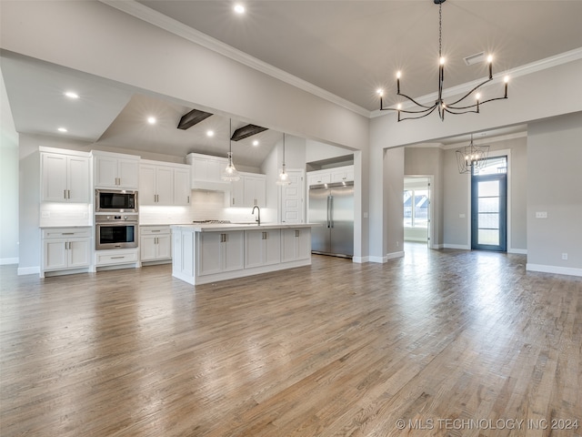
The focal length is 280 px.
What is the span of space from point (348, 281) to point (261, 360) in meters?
2.67

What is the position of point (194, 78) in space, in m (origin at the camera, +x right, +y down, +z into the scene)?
(-1.22, -1.76, 3.50)

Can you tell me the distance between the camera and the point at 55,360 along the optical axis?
209 centimetres

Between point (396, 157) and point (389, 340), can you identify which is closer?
point (389, 340)

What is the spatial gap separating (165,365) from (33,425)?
0.72 metres

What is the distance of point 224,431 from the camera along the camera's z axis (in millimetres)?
1415

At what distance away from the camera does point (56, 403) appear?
63.6 inches

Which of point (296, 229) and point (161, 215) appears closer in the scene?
point (296, 229)

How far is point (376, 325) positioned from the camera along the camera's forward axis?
2748 mm

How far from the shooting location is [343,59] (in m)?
4.13

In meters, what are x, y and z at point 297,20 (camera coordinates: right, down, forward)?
(0.08, -2.35, 3.29)

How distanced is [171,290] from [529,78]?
251 inches

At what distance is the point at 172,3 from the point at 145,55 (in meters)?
0.62

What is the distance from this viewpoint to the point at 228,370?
197cm

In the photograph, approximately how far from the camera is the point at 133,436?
54.0 inches

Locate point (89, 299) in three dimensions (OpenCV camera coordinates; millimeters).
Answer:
(-2661, 1063, 3662)

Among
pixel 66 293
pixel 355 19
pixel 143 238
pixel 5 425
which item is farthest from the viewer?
pixel 143 238

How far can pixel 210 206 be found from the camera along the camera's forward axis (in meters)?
7.89

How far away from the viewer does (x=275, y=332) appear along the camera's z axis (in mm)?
2586

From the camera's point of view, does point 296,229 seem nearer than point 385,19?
No

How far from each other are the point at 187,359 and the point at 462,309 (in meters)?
2.94

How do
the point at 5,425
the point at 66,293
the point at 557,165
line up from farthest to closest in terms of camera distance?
the point at 557,165 → the point at 66,293 → the point at 5,425

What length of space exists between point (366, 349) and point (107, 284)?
13.8 ft
